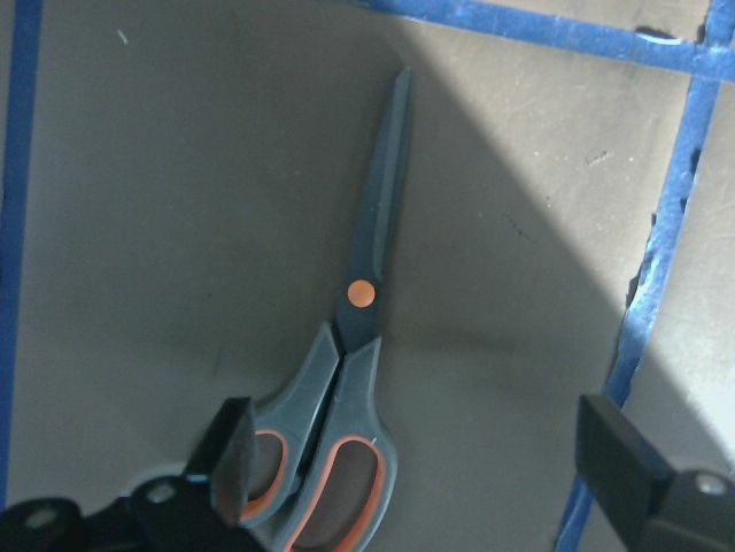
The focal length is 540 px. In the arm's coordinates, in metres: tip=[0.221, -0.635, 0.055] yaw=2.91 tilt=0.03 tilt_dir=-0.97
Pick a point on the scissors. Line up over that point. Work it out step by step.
Scissors: at (325, 408)
Where the gripper would land: (412, 355)
Gap right in the picture ≈ -0.032 m
Gap up in the picture ≈ -0.018 m
Picture right, in the arm's axes = (cos(yaw), sin(yaw)) = (cos(2.91), sin(2.91)) = (-0.973, 0.230)
Picture up, in the arm's axes = (-sin(yaw), cos(yaw)) = (-0.230, -0.973)
Move = gap right × picture right + gap up × picture up = -0.032 × (-0.973, 0.230) + (-0.018) × (-0.230, -0.973) = (0.035, 0.010) m
New position = tip + move = (0.221, -0.635) + (0.035, 0.010) = (0.256, -0.625) m
Length of the move = √(0.035² + 0.010²) = 0.036 m
Already lined up (within 0.02 m)? 0.036 ≥ 0.02, so no
